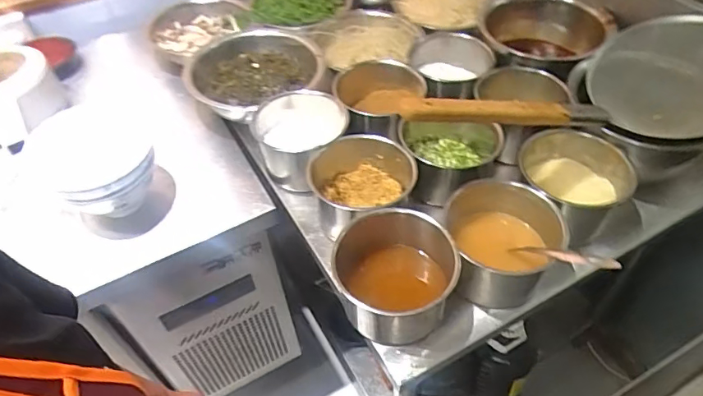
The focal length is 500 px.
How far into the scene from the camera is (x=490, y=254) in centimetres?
78.2

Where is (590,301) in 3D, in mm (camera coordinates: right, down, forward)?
(662, 287, 1369)

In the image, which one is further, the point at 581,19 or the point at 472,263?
the point at 581,19

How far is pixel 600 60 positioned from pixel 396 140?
0.415 metres

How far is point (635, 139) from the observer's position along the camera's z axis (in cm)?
82.8

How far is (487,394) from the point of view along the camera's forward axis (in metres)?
1.133

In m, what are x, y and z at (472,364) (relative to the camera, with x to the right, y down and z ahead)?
(0.252, 0.346, 1.031)

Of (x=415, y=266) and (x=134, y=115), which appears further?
(x=134, y=115)

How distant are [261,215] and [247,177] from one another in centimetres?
10.0

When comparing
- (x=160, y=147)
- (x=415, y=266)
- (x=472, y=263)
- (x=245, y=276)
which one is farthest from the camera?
(x=160, y=147)

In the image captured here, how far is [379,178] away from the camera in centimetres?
88.8

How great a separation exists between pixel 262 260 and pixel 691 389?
0.725m

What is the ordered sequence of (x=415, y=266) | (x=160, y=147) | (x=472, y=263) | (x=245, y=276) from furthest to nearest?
(x=160, y=147) → (x=245, y=276) → (x=415, y=266) → (x=472, y=263)

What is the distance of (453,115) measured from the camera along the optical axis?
66.9cm

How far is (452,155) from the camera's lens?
0.952 metres

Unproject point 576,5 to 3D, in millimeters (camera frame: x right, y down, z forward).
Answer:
(472, -404, 1037)

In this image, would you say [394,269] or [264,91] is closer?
[394,269]

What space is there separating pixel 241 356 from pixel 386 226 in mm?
639

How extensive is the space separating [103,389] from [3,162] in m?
0.966

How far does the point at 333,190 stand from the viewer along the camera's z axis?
87.6cm

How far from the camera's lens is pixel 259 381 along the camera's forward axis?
1.472 metres

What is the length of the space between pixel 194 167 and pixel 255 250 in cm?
22.3

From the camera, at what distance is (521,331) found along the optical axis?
105.5 cm
